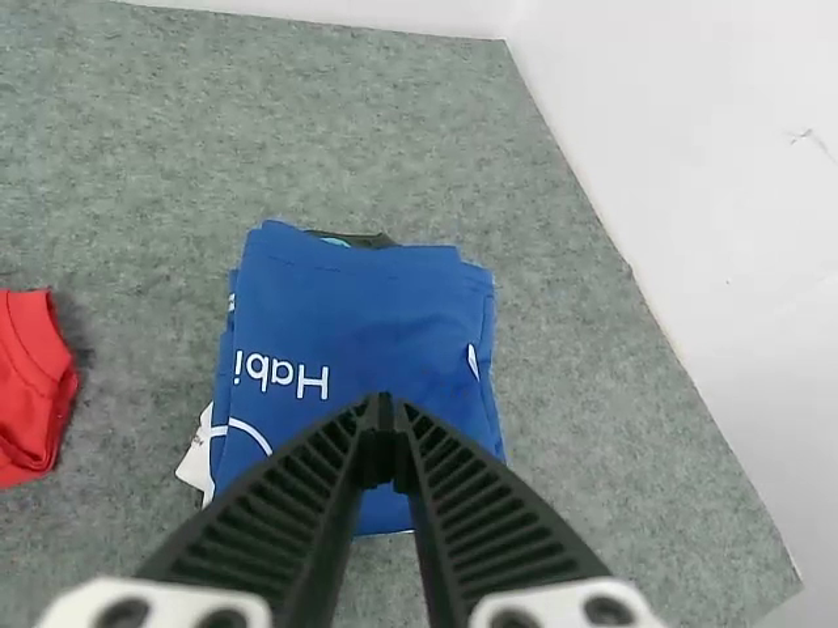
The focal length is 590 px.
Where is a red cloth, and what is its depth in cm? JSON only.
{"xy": [39, 382], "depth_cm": 29.8}
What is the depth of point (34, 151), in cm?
38.2
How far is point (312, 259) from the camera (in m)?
0.349
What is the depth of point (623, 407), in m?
0.480
